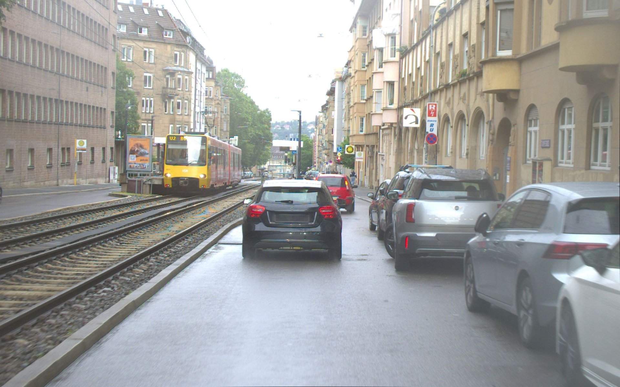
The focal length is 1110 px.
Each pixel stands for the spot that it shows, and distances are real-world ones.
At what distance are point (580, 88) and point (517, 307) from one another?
1748cm

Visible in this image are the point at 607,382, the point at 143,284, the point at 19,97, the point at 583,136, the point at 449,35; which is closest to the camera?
the point at 607,382

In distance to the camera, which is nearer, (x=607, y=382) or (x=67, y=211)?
(x=607, y=382)

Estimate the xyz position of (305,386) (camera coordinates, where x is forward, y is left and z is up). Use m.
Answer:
(7.99, 0.02, -1.41)

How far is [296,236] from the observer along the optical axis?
18.6m

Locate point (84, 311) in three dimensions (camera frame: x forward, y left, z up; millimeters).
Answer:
(12005, 2430, -1312)

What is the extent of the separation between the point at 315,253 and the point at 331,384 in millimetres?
10715

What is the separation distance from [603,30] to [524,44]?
33.2ft

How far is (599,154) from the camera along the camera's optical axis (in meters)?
25.3

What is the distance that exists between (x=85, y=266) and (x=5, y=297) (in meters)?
4.78

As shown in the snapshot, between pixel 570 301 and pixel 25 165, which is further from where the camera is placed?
pixel 25 165

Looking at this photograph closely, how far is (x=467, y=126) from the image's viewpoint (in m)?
45.9

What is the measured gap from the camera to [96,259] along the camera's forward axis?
19.3m

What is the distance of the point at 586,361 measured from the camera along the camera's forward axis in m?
7.37

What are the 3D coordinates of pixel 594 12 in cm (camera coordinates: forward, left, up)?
(2347, -608, 373)

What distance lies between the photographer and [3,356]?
29.8 ft

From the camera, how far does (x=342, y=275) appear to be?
1648 centimetres

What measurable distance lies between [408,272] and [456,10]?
3459 cm

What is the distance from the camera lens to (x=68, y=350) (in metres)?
8.72

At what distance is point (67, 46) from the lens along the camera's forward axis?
7503 centimetres

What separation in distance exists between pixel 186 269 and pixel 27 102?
51.5m

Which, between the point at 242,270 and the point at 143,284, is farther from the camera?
the point at 242,270

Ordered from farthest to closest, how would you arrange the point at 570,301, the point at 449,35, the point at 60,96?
the point at 60,96, the point at 449,35, the point at 570,301
